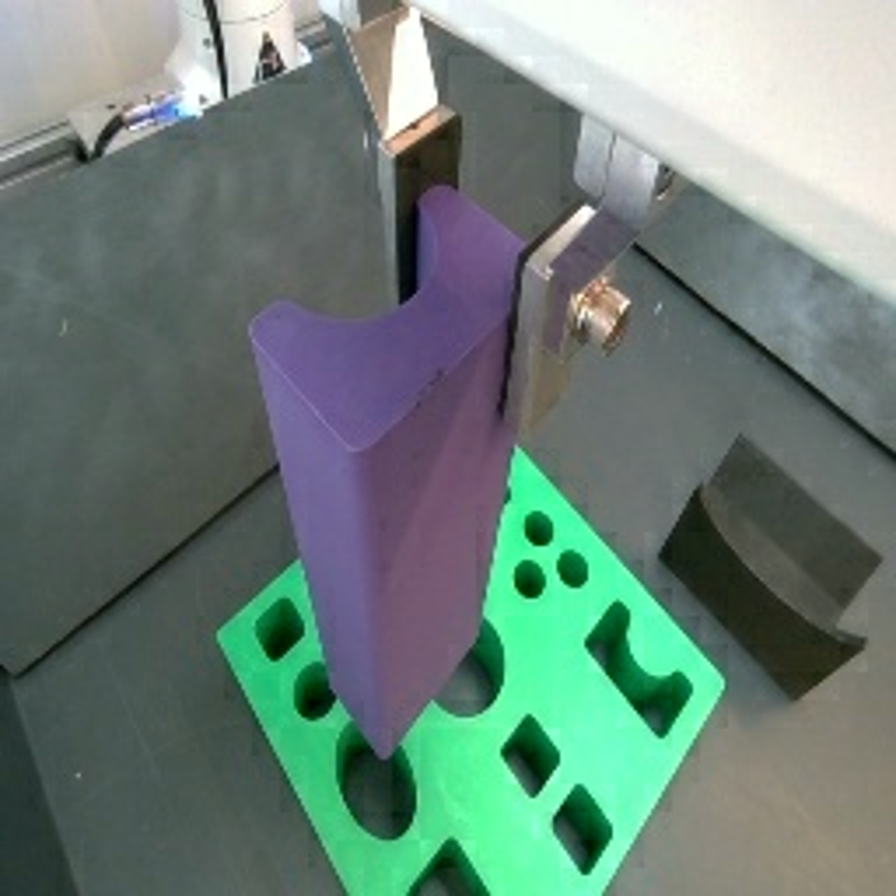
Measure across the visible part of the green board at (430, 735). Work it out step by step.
Actual size ≈ 24.0 cm
Edges: (303, 800), (666, 618)
Size in the image = √((666 − 303)² + (800 − 618)²) = 406 px
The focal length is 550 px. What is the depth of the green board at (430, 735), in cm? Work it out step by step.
Distance from the camera = focal length × actual size / size in the image = 550 × 24.0 / 406 = 32.5 cm
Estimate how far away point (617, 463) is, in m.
0.479
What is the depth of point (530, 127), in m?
0.558
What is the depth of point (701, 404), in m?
0.516
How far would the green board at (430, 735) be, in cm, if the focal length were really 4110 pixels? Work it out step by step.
Distance from the camera = focal length × actual size / size in the image = 4110 × 24.0 / 406 = 243.0 cm
